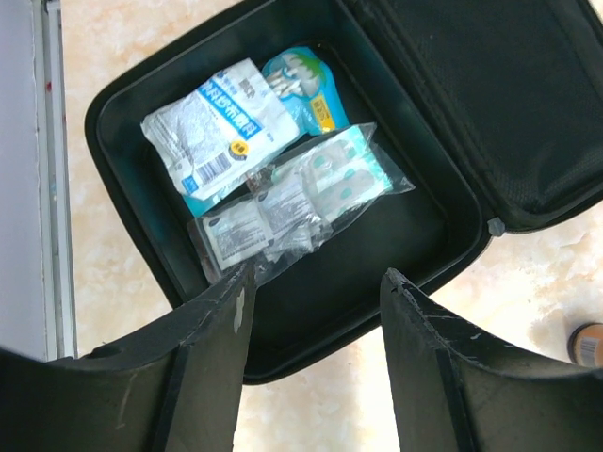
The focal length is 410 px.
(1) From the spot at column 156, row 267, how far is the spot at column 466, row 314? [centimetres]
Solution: That's roughly 25.7 cm.
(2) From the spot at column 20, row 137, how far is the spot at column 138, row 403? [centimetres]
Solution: That's roughly 47.6 cm.
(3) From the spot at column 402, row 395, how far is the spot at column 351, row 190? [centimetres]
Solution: That's roughly 25.6 cm.
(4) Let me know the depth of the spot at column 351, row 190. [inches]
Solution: The camera is 13.8 in from the spot at column 351, row 190.
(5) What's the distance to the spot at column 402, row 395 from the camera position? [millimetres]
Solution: I'd estimate 106 mm.
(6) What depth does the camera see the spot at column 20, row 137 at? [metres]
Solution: Roughly 0.429 m.
